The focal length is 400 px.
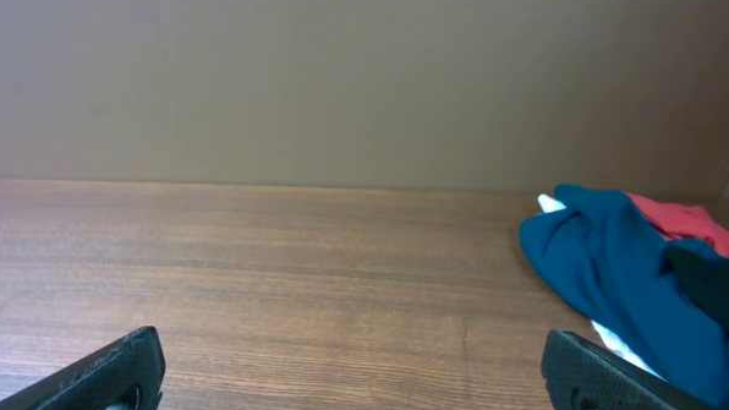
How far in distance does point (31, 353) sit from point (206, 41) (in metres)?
0.416

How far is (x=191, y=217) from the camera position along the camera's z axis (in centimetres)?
54.9

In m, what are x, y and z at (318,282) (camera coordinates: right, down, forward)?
(-0.048, 0.081, 0.419)

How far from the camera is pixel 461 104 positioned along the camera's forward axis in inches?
22.14

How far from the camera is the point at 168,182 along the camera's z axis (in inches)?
25.76

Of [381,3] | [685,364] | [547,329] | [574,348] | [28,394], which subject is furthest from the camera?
[381,3]

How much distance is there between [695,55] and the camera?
511 mm

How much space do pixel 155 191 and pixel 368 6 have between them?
42.6 centimetres

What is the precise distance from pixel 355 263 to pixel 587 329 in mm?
236

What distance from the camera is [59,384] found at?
0.064 metres

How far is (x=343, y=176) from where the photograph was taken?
629 millimetres

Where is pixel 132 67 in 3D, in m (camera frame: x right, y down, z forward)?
(-0.336, -0.199, 0.568)

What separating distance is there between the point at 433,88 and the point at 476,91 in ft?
0.195

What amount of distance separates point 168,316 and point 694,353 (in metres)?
0.429

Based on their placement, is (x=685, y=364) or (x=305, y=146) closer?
(x=685, y=364)

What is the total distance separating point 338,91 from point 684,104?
47.6 cm

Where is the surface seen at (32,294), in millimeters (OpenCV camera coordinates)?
(-339, 91, 400)

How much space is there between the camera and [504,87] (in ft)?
1.796

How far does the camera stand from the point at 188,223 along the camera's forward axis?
0.531 meters

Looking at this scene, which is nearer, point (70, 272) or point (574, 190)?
point (70, 272)

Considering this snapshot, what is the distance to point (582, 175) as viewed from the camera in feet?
1.970

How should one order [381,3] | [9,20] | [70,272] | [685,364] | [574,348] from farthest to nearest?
1. [9,20]
2. [381,3]
3. [70,272]
4. [685,364]
5. [574,348]

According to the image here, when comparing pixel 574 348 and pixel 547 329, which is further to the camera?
pixel 547 329
